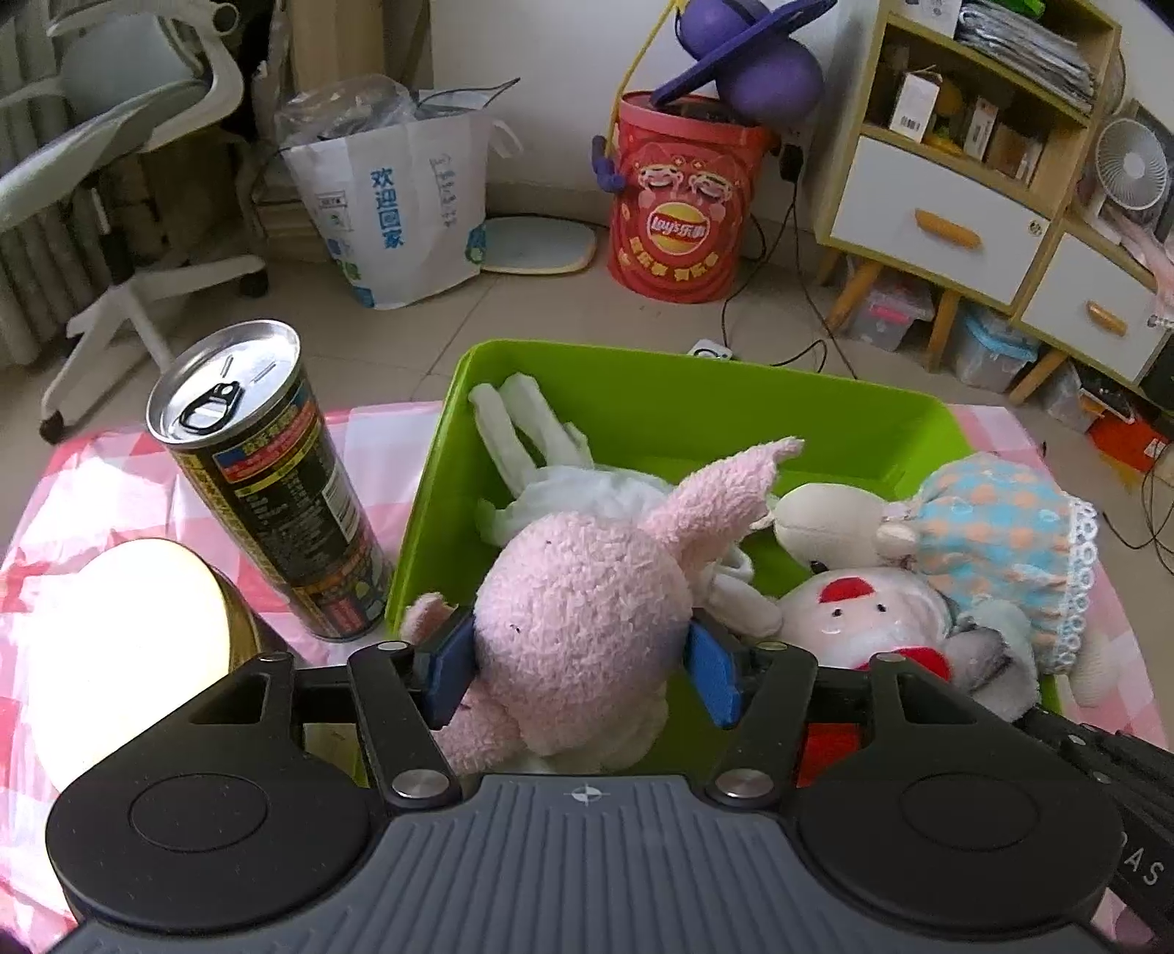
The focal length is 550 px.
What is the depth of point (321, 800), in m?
0.05
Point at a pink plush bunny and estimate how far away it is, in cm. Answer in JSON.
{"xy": [588, 588], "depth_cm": 12.7}
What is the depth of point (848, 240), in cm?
72.3
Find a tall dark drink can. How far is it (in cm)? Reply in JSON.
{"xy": [272, 478], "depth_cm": 14.1}
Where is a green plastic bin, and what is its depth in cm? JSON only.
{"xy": [661, 412], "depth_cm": 25.9}
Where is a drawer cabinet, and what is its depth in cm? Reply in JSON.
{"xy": [973, 190], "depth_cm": 57.7}
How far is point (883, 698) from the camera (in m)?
0.08
